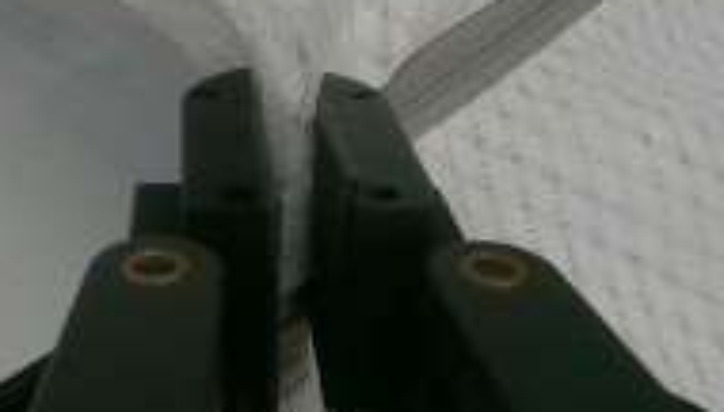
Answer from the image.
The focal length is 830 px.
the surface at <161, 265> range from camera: 7.6 centimeters
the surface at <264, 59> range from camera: 10.9 centimeters
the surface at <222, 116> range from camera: 9.8 centimeters
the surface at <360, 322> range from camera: 8.6 centimeters
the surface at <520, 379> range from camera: 6.5 centimeters
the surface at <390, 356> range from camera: 8.8 centimeters
